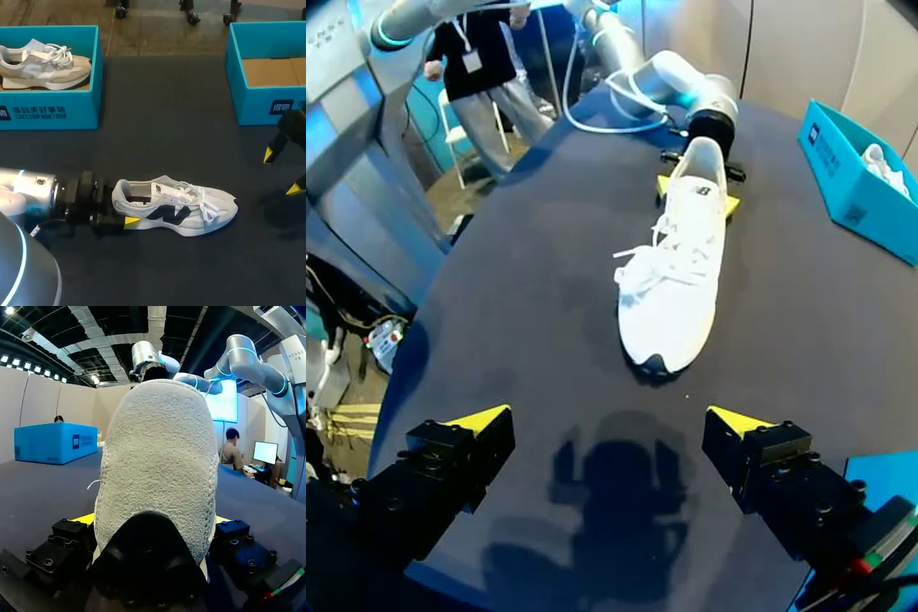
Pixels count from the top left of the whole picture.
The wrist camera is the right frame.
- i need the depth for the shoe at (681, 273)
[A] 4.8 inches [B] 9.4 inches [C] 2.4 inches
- [B] 9.4 inches
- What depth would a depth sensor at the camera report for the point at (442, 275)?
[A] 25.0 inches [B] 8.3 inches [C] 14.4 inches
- [C] 14.4 inches
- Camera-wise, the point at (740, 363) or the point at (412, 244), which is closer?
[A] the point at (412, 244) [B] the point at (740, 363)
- [B] the point at (740, 363)
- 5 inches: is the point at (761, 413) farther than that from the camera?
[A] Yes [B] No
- [A] Yes
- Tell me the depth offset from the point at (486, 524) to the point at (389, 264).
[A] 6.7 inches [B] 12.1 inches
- [B] 12.1 inches
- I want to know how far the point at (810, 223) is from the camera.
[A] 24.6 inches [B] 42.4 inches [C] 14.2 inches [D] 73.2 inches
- [C] 14.2 inches
